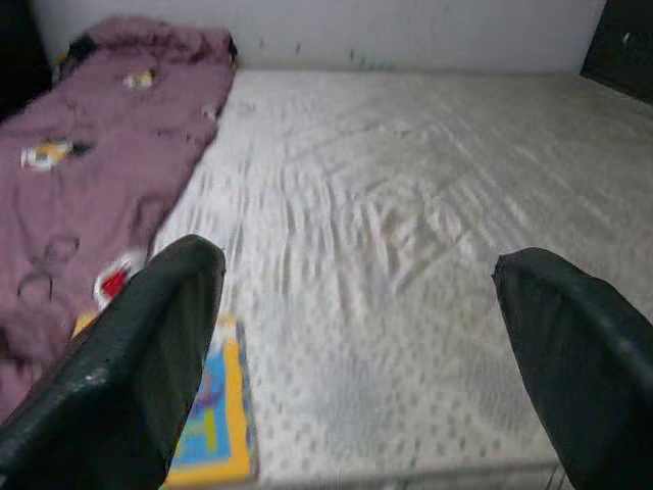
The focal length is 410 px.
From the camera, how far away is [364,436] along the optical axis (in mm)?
392

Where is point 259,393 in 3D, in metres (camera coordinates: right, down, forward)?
(-0.066, 0.156, 0.427)

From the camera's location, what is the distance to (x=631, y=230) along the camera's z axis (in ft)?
2.303

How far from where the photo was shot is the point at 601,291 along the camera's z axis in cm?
7.4

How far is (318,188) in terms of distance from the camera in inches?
30.39

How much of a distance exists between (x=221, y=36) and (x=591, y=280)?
56.20 inches

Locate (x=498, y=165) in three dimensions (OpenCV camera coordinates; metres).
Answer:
(0.371, -0.160, 0.884)

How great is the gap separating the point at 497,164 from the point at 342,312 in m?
0.561

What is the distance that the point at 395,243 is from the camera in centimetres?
64.3

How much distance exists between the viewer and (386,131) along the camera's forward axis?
1.016m

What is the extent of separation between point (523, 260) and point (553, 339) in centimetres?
2.0

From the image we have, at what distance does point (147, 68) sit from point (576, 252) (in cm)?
121.3

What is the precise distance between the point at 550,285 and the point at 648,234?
0.793 metres

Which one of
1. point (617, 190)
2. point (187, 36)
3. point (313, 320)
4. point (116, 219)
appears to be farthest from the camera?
point (187, 36)

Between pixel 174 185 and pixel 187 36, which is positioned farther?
pixel 187 36

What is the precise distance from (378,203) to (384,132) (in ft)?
1.121

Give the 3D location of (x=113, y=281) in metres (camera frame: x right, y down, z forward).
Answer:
(-0.257, 0.049, 0.510)

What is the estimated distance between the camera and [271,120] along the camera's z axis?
1.039 m

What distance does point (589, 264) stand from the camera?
61.6 cm

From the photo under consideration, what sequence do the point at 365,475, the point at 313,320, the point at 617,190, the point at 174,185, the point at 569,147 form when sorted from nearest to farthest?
the point at 365,475, the point at 313,320, the point at 174,185, the point at 617,190, the point at 569,147

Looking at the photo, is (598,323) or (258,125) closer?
(598,323)

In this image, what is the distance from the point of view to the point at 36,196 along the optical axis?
673 mm

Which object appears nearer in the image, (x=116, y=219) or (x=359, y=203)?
(x=116, y=219)
